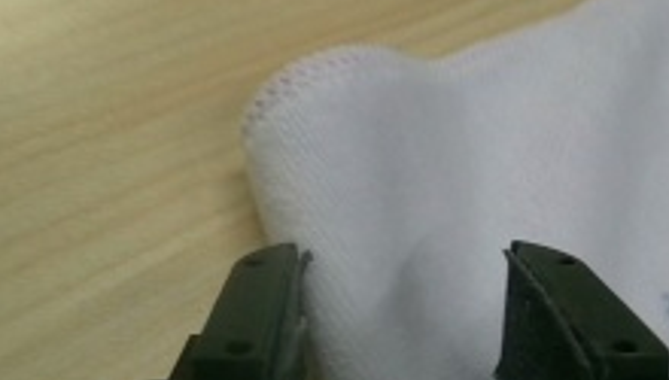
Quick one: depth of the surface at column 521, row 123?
approximately 6.6 inches

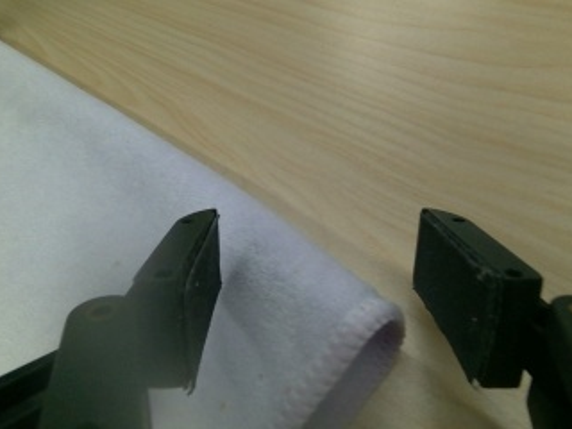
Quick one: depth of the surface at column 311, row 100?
approximately 6.8 inches

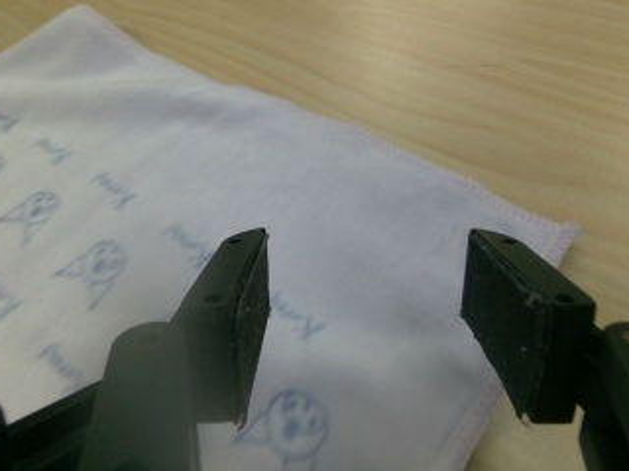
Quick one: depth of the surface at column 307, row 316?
approximately 5.8 inches

